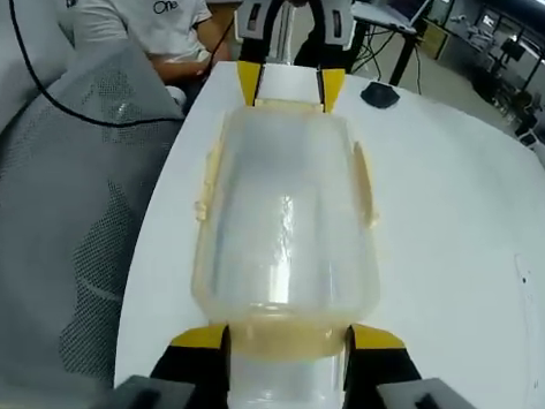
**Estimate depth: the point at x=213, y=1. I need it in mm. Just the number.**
1193

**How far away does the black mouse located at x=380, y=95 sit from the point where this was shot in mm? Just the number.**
410

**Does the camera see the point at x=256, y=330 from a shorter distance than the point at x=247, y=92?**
yes

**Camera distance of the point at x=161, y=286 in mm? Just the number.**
215

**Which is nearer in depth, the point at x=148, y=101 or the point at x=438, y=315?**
point at x=438, y=315

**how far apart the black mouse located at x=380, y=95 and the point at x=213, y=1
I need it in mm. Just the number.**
1542

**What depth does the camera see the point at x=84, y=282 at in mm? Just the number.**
187

